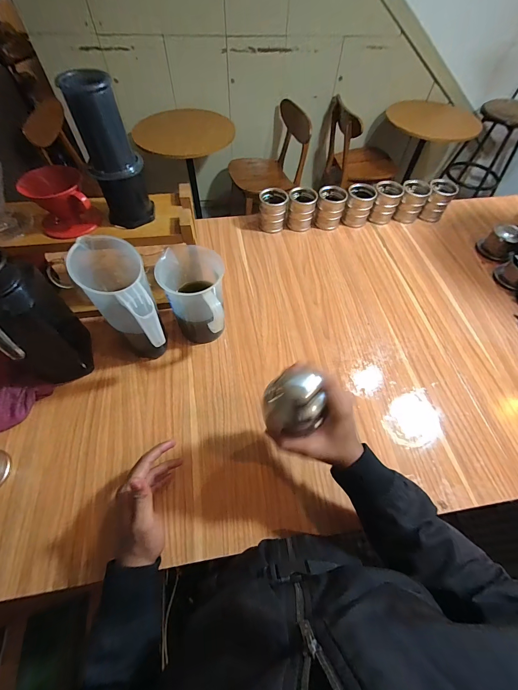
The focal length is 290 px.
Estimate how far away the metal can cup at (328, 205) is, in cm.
80.4
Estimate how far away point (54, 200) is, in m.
0.43
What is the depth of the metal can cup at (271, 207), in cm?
79.1
